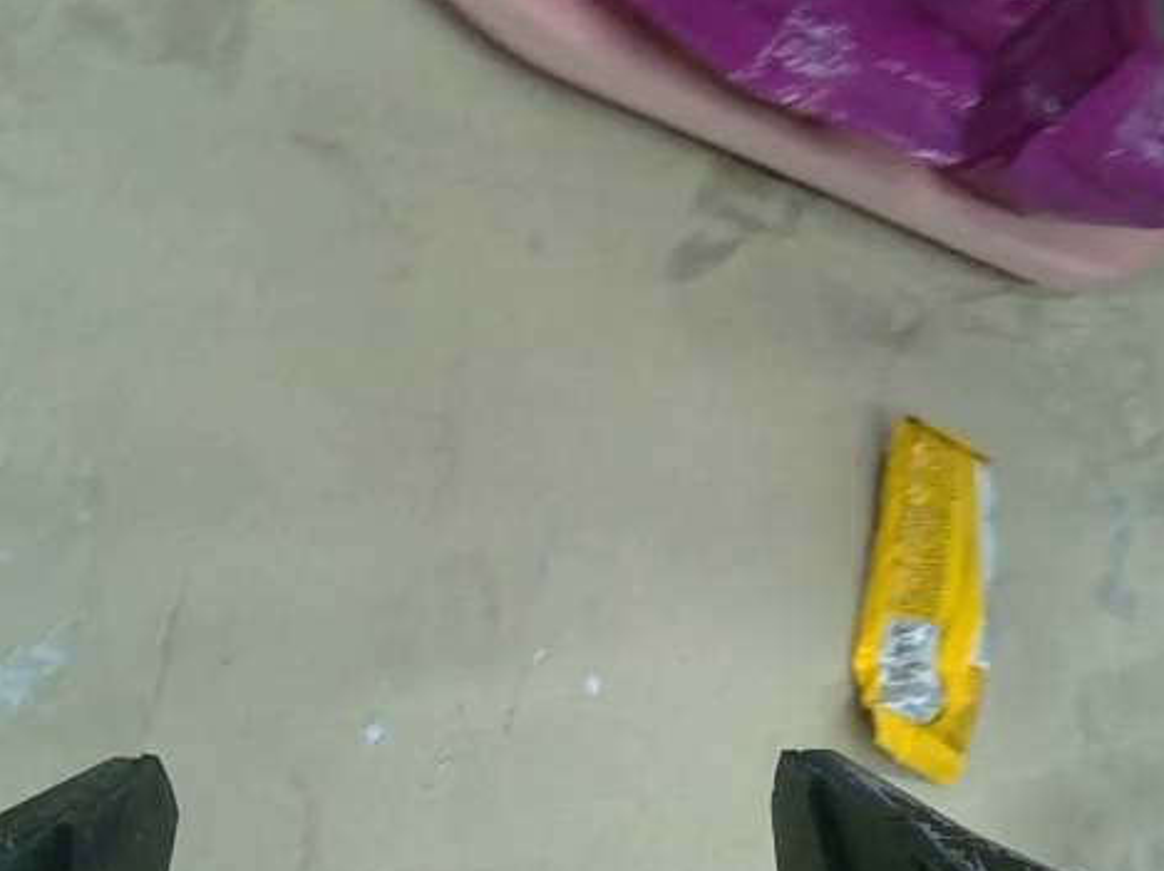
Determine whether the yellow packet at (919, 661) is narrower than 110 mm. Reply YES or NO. YES
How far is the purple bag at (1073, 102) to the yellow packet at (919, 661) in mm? roughly 184 mm
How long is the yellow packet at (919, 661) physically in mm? roughly 117 mm
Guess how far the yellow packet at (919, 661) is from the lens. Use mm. roughly 370 mm
